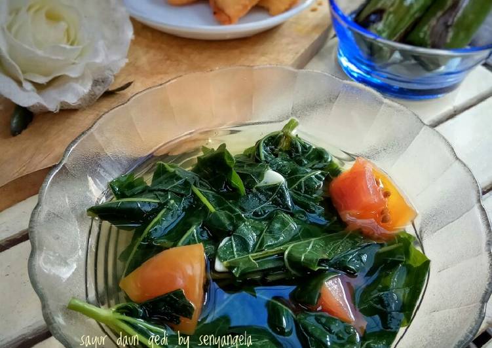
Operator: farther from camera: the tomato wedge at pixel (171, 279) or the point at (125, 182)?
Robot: the point at (125, 182)
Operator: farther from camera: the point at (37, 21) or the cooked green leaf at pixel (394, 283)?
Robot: the point at (37, 21)
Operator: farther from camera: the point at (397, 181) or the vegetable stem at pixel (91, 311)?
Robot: the point at (397, 181)
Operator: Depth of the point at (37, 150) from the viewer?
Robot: 39.8 centimeters
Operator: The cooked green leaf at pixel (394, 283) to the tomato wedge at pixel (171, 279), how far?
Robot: 10.0 centimeters
